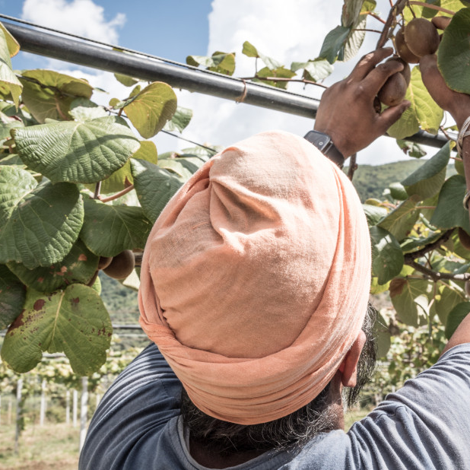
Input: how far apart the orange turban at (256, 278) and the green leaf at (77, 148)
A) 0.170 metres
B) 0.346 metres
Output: B
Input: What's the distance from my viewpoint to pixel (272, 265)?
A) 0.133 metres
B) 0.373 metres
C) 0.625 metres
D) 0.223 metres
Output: C
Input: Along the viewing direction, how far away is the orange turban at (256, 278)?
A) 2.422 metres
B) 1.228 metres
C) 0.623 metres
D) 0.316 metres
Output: C
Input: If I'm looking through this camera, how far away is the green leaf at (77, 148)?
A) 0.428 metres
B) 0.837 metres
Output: B
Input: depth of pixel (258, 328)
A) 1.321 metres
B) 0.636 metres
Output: B
